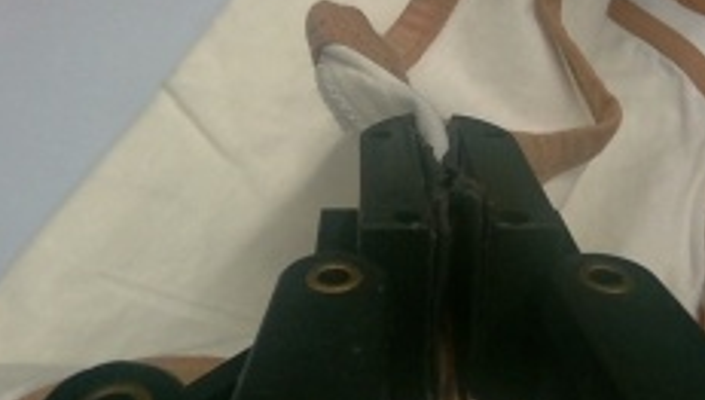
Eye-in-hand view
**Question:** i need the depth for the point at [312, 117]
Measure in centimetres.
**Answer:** It's about 23.1 cm away.

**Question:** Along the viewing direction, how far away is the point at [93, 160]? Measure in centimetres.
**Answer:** Depth: 23.3 cm.

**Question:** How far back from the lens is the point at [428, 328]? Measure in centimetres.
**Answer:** Its depth is about 8.2 cm.

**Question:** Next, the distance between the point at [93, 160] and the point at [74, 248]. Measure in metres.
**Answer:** Just about 0.036 m.

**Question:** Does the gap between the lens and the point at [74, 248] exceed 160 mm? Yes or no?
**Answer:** yes

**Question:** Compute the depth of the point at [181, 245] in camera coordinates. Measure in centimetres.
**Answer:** About 20.8 cm.

